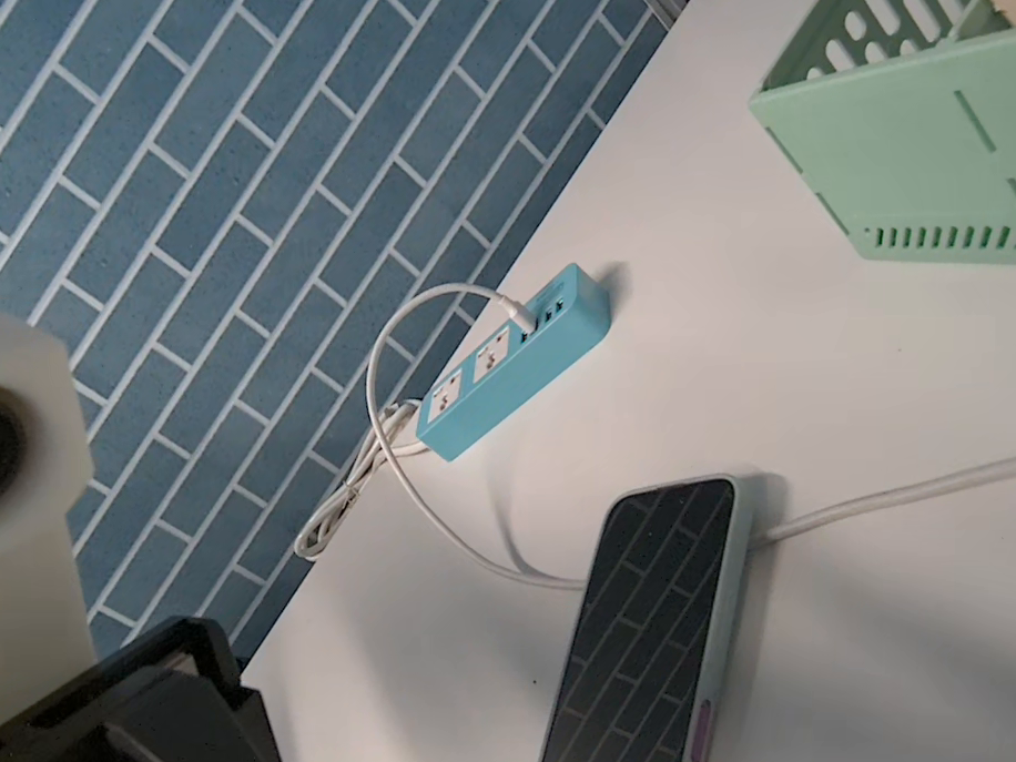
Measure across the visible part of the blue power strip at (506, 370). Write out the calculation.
True size ≈ 16.4 cm
Endpoints: (424, 443), (602, 287)
Size in the image = sqrt((602 - 424)^2 + (443 - 287)^2) = 237 px
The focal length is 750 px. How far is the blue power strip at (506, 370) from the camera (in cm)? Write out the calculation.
Distance from the camera = focal length * true size / size in the image = 750 * 16.4 / 237 = 51.9 cm
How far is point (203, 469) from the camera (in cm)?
68.2
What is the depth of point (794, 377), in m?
0.32
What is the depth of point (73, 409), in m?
0.11
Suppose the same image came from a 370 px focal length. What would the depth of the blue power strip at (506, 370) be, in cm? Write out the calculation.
Distance from the camera = focal length * true size / size in the image = 370 * 16.4 / 237 = 25.6 cm
